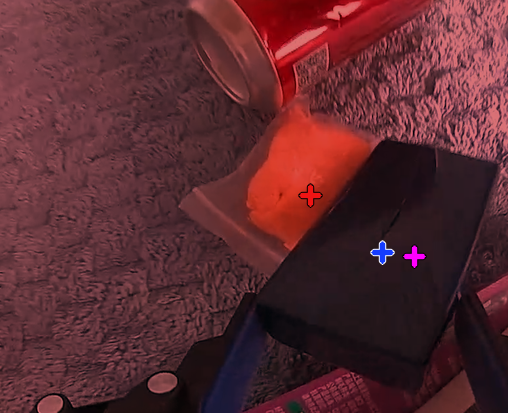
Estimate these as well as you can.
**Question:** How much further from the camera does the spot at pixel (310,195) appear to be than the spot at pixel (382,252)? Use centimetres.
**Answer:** 3.9

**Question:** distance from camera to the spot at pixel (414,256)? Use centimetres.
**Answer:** 10.1

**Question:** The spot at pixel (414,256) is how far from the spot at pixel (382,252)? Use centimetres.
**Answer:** 0.9

